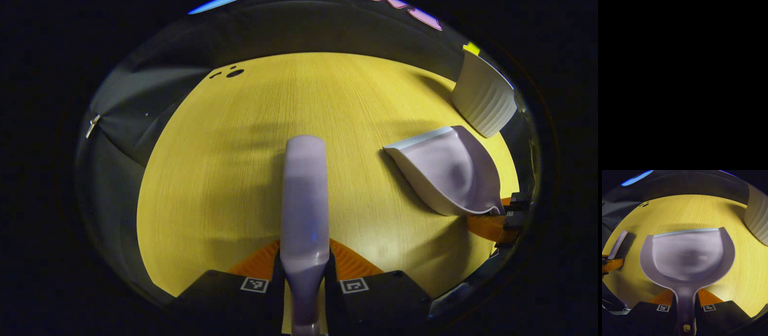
> Compare the depth of point (366, 269) and point (369, 239); which is closer to the camera?
Point (366, 269)
> depth of the small pale broom near (304, 198)
Approx. 11.6 cm
> i need the depth for point (323, 188)
Approx. 12.2 cm
> Looking at this photo, what's the depth of point (322, 186)?
Approx. 12.3 cm
